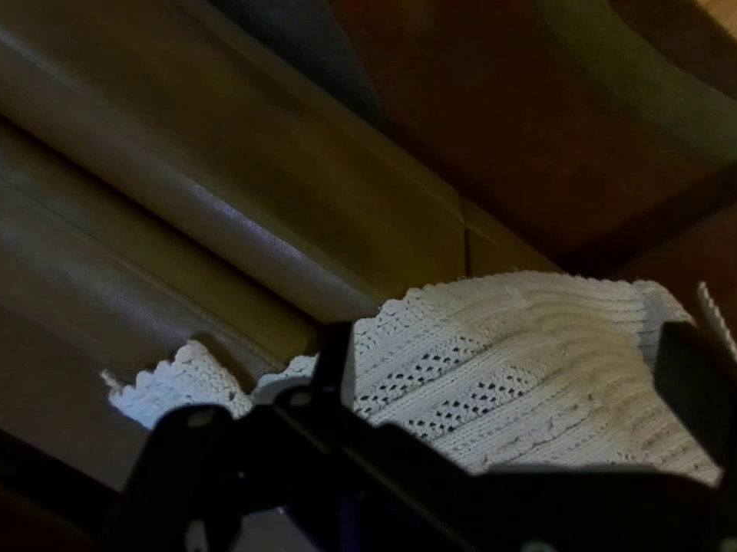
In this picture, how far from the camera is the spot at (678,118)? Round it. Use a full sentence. The spot at (678,118) has a depth from the camera of 100 cm.
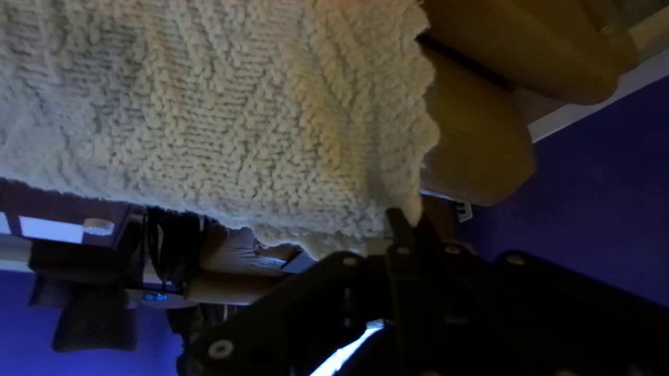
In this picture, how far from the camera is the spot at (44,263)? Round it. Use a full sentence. The spot at (44,263) has a depth from the camera of 172 cm.
